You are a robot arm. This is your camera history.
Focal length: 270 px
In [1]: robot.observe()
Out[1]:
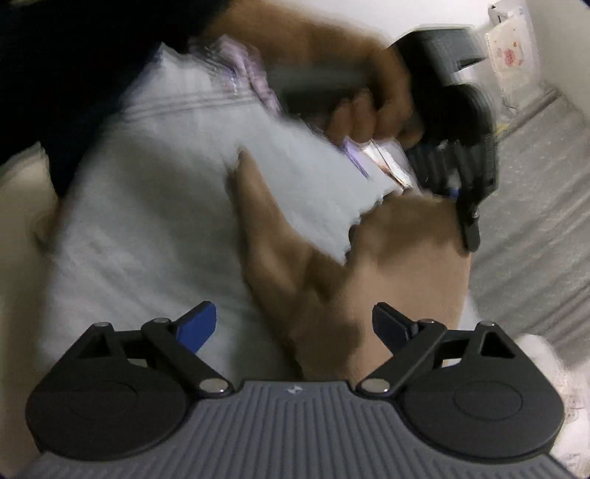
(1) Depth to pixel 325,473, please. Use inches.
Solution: 1.3 inches
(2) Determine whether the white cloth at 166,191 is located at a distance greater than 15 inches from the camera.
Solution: no
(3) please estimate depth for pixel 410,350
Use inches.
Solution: 2.9 inches
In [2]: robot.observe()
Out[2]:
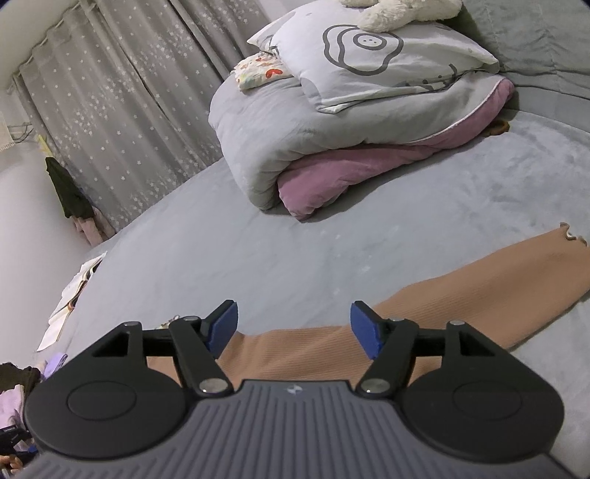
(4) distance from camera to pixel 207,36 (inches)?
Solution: 65.6 inches
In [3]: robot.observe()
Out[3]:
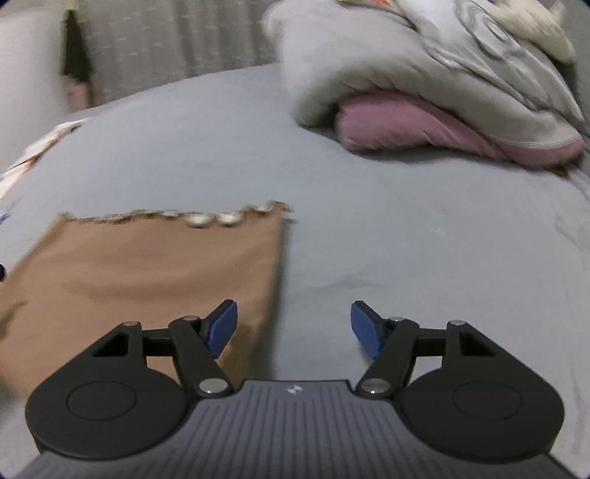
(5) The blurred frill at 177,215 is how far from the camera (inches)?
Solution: 10.5 inches
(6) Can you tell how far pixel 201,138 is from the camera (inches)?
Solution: 18.3 inches
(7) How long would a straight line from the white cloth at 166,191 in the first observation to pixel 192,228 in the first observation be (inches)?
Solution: 1.8 inches
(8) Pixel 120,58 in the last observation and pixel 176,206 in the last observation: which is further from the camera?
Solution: pixel 120,58 in the last observation
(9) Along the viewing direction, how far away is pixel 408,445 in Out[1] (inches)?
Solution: 1.5 inches
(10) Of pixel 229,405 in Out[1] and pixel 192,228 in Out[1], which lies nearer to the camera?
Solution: pixel 229,405 in Out[1]
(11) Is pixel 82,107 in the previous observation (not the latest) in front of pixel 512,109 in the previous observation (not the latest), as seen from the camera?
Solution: no
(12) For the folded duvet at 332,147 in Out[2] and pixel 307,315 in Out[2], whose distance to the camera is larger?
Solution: the folded duvet at 332,147 in Out[2]
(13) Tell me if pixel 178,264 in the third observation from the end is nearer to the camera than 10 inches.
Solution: yes
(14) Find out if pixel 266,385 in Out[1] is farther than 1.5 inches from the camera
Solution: yes
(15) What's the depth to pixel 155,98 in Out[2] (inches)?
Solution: 72.7 inches
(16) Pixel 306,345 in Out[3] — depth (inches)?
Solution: 7.0 inches
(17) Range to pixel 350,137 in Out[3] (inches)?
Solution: 14.3 inches
